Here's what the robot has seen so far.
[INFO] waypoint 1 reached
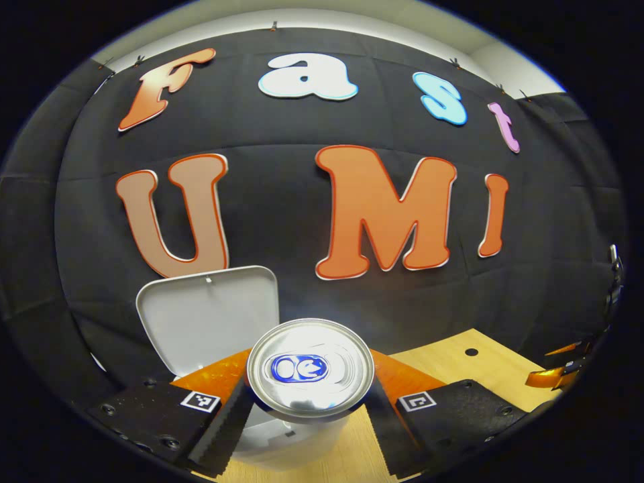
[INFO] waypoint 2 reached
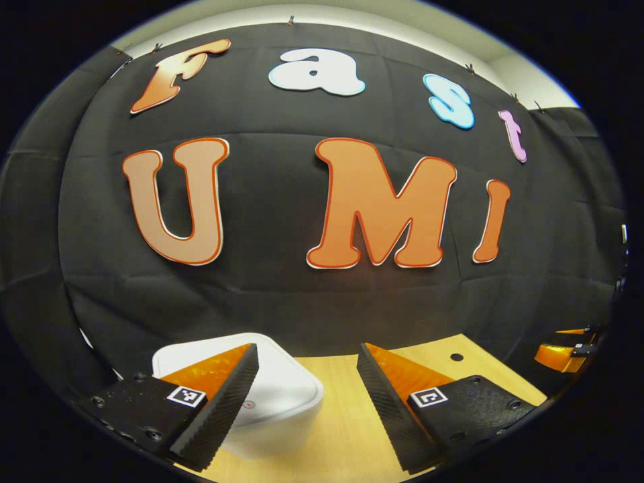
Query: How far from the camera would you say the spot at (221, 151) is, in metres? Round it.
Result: 0.35 m
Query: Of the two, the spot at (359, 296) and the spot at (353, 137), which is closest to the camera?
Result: The spot at (353, 137)
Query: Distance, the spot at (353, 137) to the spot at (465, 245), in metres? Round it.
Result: 0.47 m
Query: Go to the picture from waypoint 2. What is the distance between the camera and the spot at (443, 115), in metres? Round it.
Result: 0.43 m
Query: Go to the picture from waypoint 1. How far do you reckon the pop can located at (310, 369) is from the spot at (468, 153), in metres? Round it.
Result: 0.70 m
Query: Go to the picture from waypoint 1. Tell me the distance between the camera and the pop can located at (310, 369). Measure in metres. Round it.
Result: 0.10 m
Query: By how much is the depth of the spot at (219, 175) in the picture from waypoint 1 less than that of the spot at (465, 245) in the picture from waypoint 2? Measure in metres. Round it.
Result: 0.19 m
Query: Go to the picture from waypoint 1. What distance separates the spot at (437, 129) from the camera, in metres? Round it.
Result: 0.45 m
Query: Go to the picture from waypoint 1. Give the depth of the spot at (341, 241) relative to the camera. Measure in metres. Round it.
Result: 0.46 m
